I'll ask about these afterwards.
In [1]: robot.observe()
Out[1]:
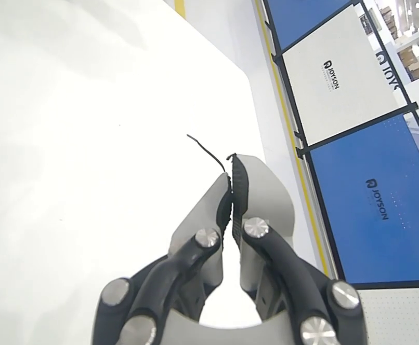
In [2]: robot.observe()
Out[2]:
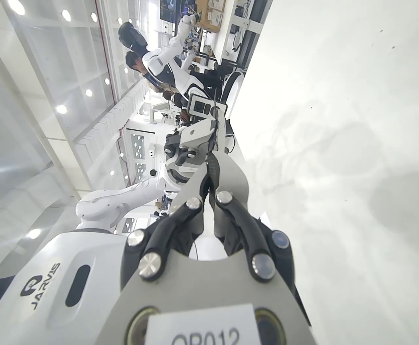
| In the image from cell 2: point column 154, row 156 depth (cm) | 608 |
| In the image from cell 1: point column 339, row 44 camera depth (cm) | 238 |
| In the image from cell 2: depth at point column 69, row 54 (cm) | 389 |
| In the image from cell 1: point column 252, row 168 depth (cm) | 11 |
